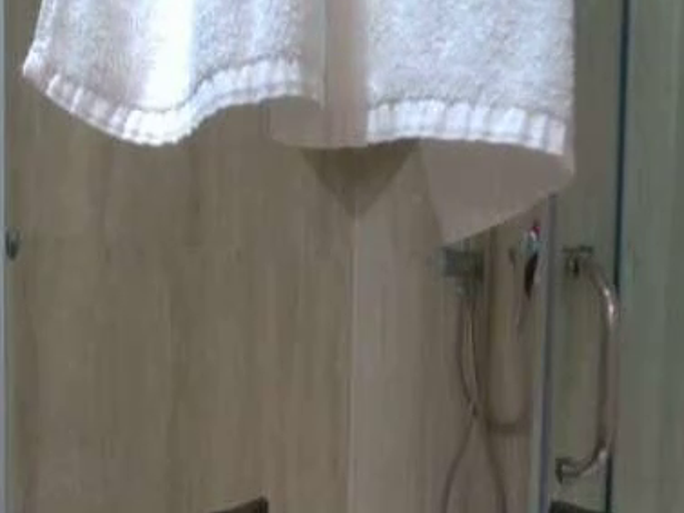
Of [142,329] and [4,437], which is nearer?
[4,437]

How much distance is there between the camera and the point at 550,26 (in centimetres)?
29.4

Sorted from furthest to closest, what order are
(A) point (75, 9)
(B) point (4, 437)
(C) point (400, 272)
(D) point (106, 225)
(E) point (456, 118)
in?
(C) point (400, 272) > (D) point (106, 225) > (B) point (4, 437) > (A) point (75, 9) > (E) point (456, 118)

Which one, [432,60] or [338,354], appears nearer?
[432,60]

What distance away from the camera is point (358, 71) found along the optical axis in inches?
13.74

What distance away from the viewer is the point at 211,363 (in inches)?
44.62

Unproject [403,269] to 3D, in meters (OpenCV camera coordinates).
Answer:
(0.131, 0.020, 1.210)

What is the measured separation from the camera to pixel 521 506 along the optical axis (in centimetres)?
95.1

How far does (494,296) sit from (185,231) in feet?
1.856

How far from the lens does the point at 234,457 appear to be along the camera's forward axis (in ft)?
3.792

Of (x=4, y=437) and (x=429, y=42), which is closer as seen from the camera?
(x=429, y=42)

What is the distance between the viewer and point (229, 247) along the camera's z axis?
3.812 feet

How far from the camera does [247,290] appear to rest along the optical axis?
1.180 metres

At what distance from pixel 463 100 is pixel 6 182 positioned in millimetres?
441

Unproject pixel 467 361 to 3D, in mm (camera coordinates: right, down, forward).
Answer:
(229, 142, 1045)

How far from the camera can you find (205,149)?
44.72 inches

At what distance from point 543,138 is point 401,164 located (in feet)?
3.107

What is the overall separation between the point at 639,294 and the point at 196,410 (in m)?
0.777

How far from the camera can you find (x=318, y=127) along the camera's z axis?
377mm

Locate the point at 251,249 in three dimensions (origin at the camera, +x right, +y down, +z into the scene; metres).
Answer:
(-0.175, -0.010, 1.187)

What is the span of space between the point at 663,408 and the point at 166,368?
2.676 feet

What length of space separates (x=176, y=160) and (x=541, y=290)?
2.173 ft

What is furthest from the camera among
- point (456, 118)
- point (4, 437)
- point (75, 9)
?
point (4, 437)
